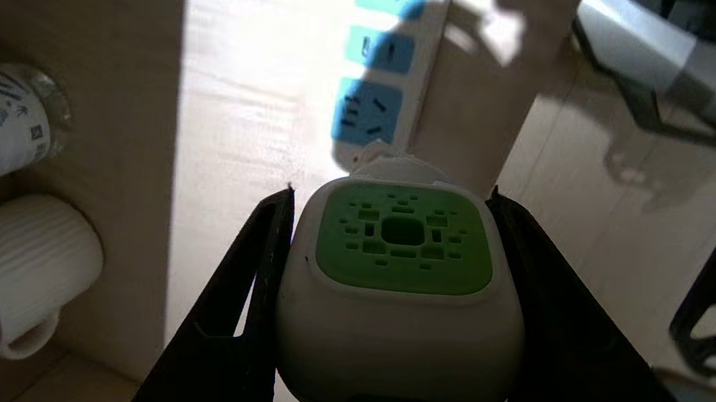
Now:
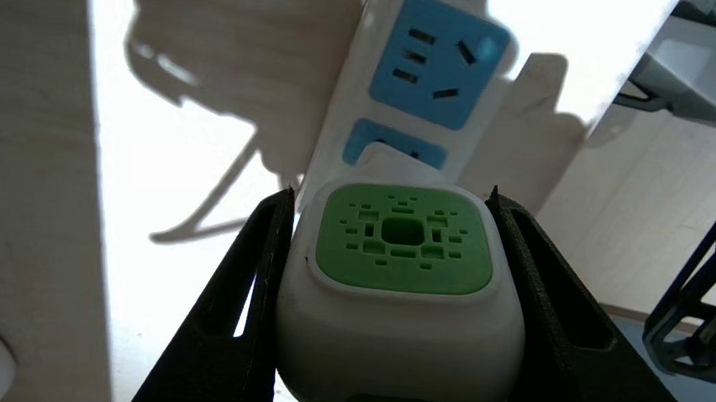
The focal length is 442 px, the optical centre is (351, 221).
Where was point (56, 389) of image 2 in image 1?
[127, 292]
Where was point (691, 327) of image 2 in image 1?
out of view
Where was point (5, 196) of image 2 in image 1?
[117, 109]
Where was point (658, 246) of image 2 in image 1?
out of view
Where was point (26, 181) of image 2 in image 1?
[132, 96]
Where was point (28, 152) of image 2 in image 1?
[136, 73]
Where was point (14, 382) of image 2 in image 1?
[99, 283]
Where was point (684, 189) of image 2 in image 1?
out of view
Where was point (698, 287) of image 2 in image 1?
out of view
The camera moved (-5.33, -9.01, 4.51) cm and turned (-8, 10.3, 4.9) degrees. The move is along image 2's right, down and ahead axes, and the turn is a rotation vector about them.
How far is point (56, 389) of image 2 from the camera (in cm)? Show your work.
Match in image 1: (127, 292)
Lens distortion: small
With the camera's turn undone = (127, 292) rotated by (8, -10.3, -4.9) degrees = (26, 258)
Parallax in y = 258 - 389 = -131 px
Pixels from centre = 258 - 221 = 37 px
Depth = (focal length * move down - pixels from centre * move ahead) / parallax = (442 * (-9.01) - 37 * 4.51) / (-131) = (-3982.42 - 166.87) / (-131) = -4149.29 / (-131) = 31.7 cm
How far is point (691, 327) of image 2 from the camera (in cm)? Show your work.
Match in image 1: out of view, so can't triangulate
Estimated depth: about 39.0 cm
